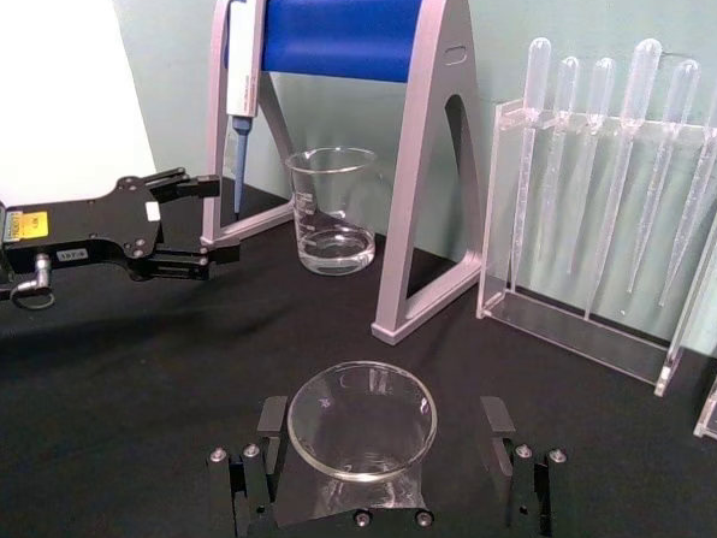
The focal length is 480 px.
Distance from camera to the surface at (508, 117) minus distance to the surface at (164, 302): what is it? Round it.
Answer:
Approx. -0.13 m.
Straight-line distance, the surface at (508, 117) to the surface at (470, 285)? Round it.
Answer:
Approx. 0.18 m.
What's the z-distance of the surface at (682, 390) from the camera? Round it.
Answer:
Approx. 0.34 m.
